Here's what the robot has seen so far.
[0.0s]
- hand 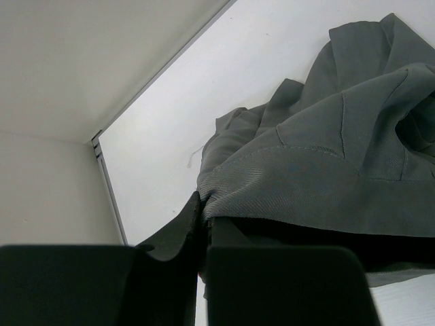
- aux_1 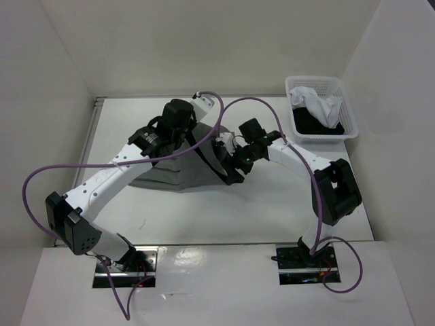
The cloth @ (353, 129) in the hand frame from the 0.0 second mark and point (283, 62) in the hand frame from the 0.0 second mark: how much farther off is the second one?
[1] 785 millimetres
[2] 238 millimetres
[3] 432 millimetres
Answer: 2
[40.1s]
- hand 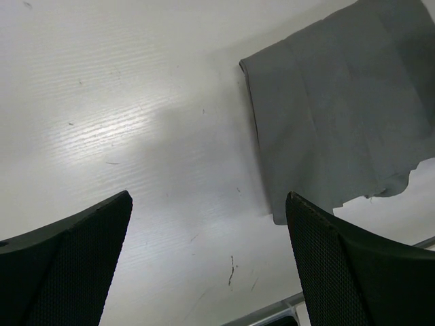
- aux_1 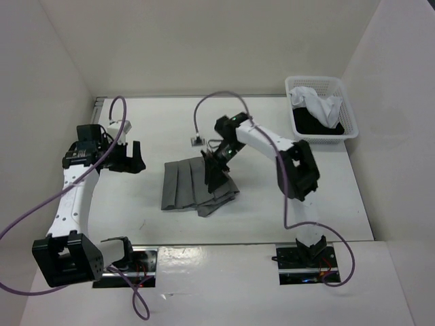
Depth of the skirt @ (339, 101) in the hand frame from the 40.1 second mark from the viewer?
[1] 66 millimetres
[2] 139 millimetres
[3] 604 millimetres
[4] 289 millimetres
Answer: 4
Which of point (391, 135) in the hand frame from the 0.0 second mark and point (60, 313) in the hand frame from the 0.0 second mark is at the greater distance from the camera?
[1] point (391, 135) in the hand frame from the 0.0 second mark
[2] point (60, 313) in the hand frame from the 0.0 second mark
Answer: 1
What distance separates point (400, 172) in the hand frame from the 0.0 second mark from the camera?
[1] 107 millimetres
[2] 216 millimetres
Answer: 2
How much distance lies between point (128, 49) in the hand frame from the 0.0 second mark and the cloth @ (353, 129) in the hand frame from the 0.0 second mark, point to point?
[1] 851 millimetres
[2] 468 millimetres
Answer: 2
